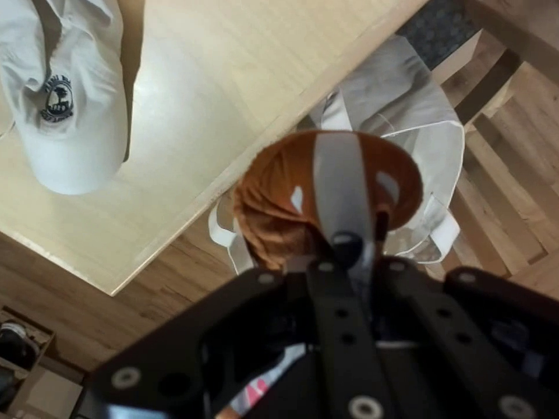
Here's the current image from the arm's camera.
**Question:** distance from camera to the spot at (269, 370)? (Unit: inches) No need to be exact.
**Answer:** 5

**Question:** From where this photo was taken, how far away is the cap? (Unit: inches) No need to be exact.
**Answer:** 16

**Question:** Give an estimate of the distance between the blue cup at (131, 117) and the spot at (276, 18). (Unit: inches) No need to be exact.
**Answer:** Not in this picture

